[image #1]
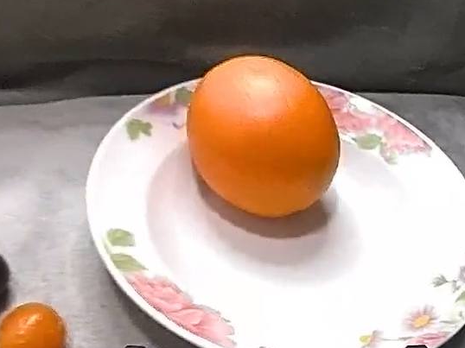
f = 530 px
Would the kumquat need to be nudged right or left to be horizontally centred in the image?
right
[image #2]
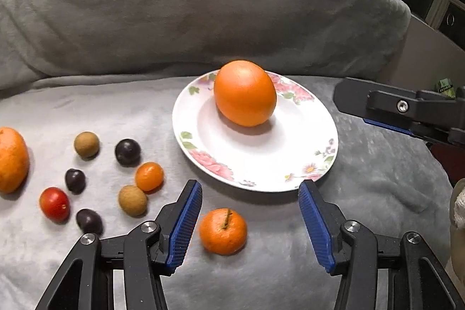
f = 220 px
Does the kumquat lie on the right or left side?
left
